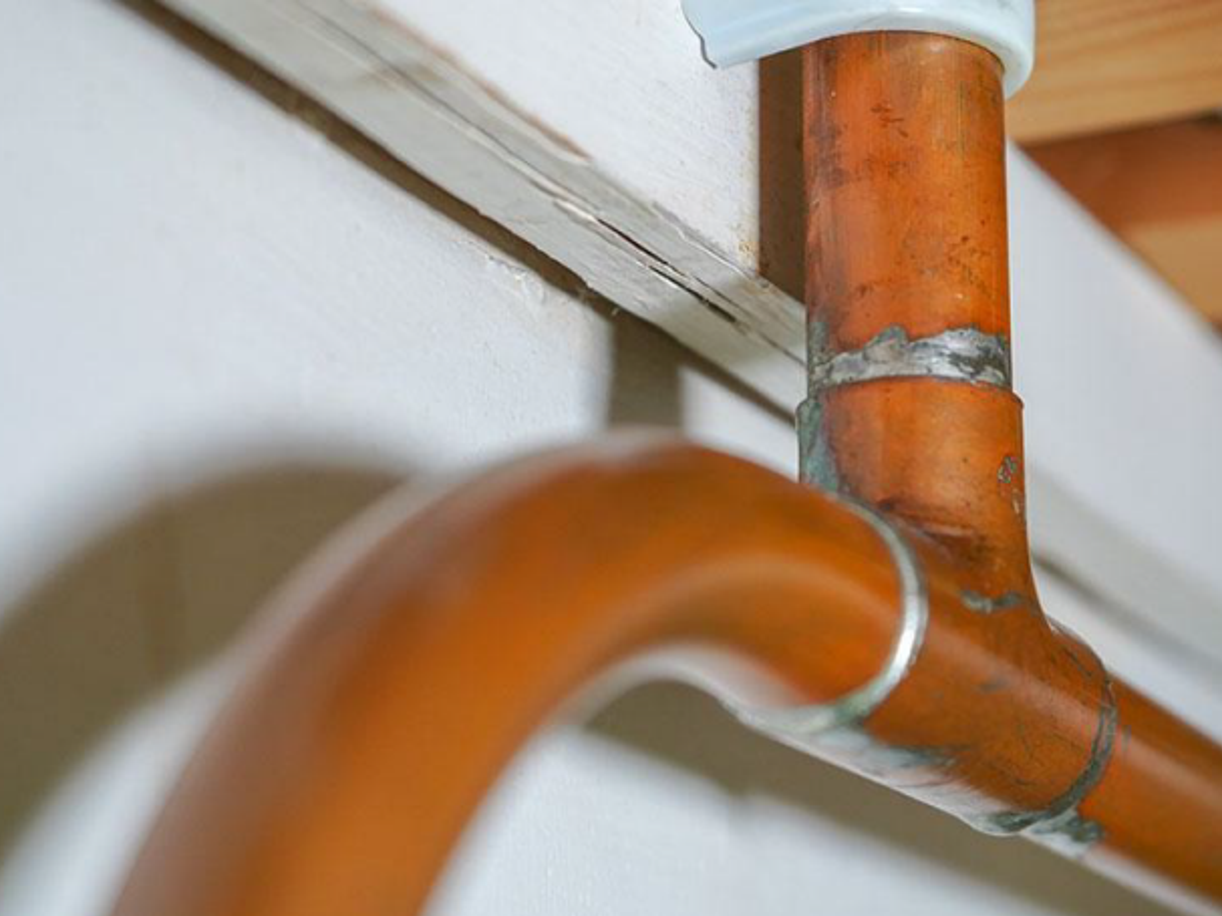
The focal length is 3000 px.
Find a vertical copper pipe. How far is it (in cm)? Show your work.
Location: (912, 294)
Endpoints: (884, 33), (981, 592)
Size in pixels = √((981 − 884)² + (592 − 33)²) = 567 px
True size ≈ 6.0 cm
Depth = focal length × true size ÷ size in pixels = 3000 × 6.0 ÷ 567 = 31.7 cm
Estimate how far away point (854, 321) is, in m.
0.32
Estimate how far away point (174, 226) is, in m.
0.29
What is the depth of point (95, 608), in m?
0.28
